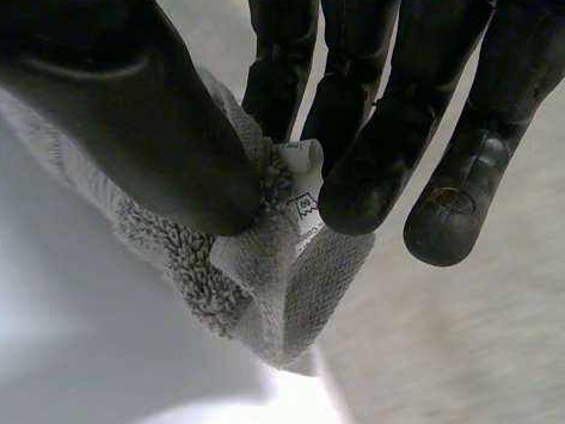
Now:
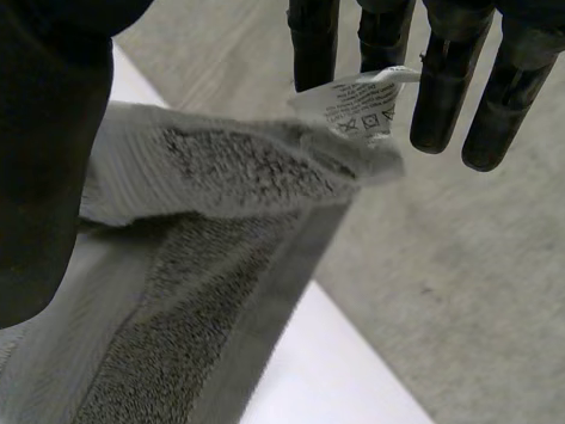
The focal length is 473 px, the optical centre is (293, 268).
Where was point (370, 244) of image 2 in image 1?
[388, 348]
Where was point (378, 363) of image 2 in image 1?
out of view
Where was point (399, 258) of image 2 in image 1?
[414, 371]
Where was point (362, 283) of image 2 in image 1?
[370, 386]
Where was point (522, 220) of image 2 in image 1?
[551, 367]
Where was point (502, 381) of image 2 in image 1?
out of view
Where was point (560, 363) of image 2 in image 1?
out of view
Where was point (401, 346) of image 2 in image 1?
out of view
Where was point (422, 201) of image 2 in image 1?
[451, 319]
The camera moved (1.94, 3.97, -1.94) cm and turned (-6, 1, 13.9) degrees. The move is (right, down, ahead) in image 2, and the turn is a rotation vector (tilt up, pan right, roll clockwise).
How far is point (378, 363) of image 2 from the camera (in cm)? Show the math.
In image 1: out of view, so can't triangulate
Estimated depth ≈ 61.3 cm
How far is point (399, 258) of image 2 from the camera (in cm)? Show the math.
In image 1: (414, 371)
Lens distortion: small
Without the rotation = (414, 371) rotated by (6, -1, -13.9) degrees = (419, 290)
Disparity in y = 290 - 258 = 32 px
Pixels from centre = 290 - 268 = 22 px
Depth = (focal length × move down - pixels from centre × move ahead) / disparity = (473 × 3.97 - 22 × (-1.94)) / 32 = (1877.81 - (-42.68)) / 32 = 1920.49 / 32 = 60.0 cm
